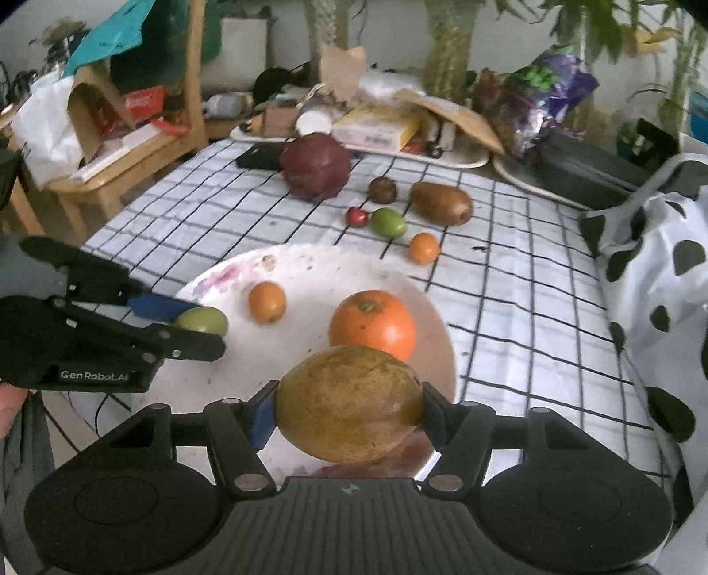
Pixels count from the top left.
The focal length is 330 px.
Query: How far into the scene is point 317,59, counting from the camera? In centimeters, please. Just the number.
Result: 49.8
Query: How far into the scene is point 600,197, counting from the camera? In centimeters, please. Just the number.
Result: 31.2
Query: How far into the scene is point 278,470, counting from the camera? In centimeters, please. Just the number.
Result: 16.6
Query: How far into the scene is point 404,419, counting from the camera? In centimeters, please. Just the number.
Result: 11.4
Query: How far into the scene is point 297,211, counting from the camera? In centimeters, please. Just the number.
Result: 34.2
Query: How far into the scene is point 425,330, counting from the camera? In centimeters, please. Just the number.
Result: 20.5
